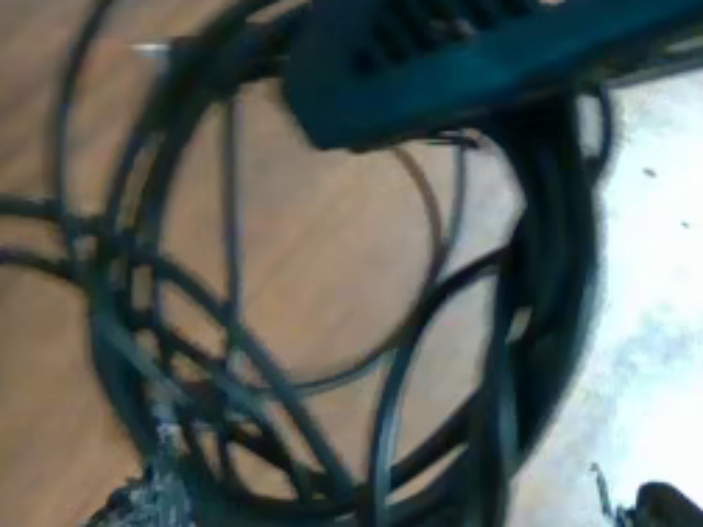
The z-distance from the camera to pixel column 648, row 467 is 29.9 centimeters.
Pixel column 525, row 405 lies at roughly 14.0 centimeters from the camera.
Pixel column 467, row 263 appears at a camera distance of 30.1 centimeters.
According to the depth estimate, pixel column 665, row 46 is 12.6 centimeters from the camera.
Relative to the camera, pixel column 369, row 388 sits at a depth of 28.1 centimeters.
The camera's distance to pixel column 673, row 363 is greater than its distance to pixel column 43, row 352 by 5.3 centimeters.
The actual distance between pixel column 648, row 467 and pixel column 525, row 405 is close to 18.1 centimeters.
